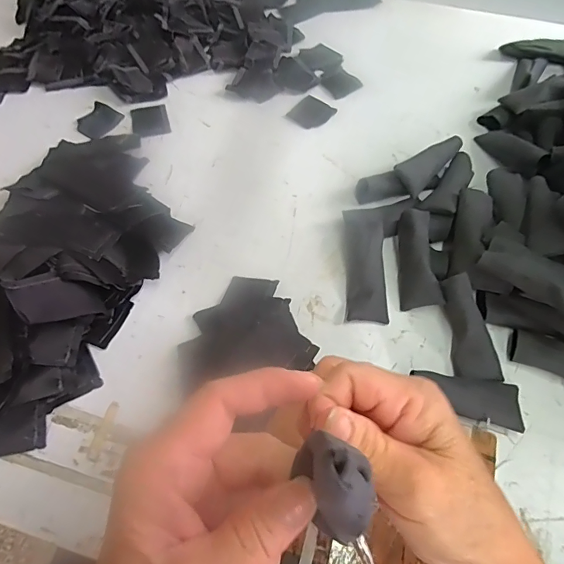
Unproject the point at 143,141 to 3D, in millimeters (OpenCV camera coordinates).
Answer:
(-180, -181, 552)

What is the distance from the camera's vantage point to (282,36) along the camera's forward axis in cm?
64.4

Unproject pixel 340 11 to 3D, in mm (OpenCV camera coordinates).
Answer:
(95, -439, 693)

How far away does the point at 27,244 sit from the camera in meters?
0.414

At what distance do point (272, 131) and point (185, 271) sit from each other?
9.14 inches

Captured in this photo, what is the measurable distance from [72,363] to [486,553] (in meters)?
0.346

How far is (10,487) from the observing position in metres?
0.359

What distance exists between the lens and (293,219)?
0.499 meters

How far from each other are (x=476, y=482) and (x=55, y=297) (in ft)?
1.162

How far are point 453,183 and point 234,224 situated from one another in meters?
0.253

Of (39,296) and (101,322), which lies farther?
(101,322)

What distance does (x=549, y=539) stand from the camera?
1.127 feet

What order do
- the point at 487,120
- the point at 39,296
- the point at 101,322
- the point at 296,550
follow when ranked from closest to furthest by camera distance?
the point at 296,550 < the point at 39,296 < the point at 101,322 < the point at 487,120

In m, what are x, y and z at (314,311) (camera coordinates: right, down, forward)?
(0.033, 0.030, 0.439)

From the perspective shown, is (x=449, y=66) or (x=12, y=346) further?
(x=449, y=66)

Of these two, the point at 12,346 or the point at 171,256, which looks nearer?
the point at 12,346

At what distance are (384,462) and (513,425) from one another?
26.0cm

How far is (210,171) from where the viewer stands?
1.742 feet

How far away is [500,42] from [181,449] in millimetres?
760

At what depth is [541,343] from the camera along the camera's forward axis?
41.0cm

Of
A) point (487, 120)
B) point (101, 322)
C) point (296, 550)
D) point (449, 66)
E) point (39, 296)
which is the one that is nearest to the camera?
point (296, 550)

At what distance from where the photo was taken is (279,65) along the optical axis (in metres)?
0.613

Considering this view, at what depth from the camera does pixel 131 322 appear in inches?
16.98
